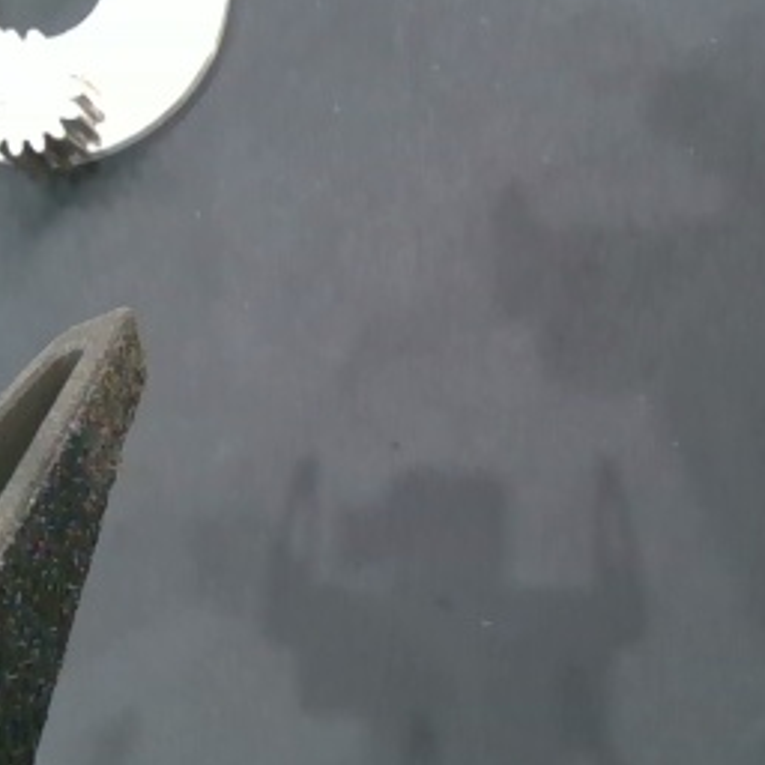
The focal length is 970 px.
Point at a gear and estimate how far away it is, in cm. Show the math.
Location: (40, 115)
Edges: (30, 169), (60, 66)
Size in the image = sqrt((60 - 30)^2 + (169 - 66)^2) = 107 px
Actual size ≈ 3.9 cm
Distance from the camera = focal length * actual size / size in the image = 970 * 3.9 / 107 = 35.4 cm
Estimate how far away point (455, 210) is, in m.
0.353
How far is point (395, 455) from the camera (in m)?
0.348
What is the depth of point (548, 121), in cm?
35.4
